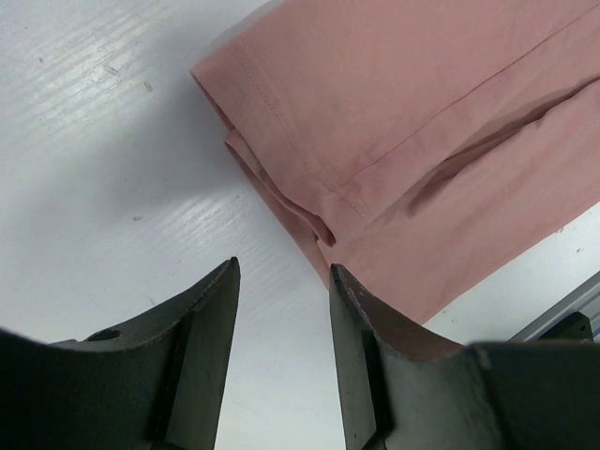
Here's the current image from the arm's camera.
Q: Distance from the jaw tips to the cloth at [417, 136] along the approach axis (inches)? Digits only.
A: 3.6
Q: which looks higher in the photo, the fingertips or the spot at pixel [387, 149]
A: the spot at pixel [387, 149]
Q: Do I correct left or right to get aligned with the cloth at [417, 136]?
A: right
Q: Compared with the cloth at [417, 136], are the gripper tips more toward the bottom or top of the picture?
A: bottom
